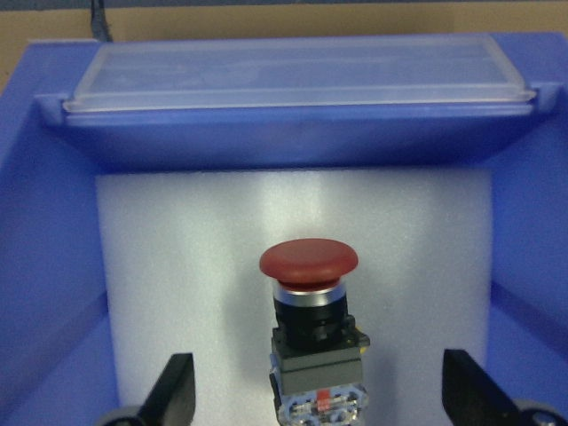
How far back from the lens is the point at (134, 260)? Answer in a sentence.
The range from the camera to the point at (134, 260) is 18.2cm.
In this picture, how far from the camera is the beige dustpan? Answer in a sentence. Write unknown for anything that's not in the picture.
unknown
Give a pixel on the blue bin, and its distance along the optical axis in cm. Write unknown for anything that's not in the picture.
(43, 294), 13.6cm
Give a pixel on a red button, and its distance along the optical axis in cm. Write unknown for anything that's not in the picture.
(309, 294), 15.7cm
